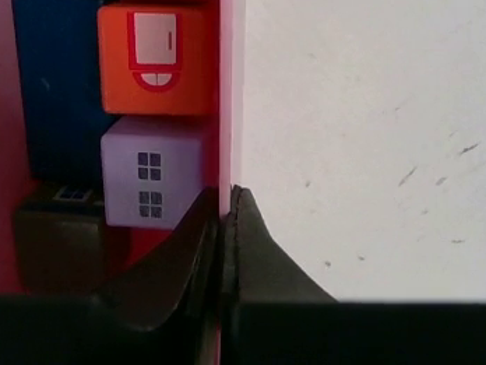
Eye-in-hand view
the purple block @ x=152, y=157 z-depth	6.2 inches
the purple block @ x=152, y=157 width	1.1 inches
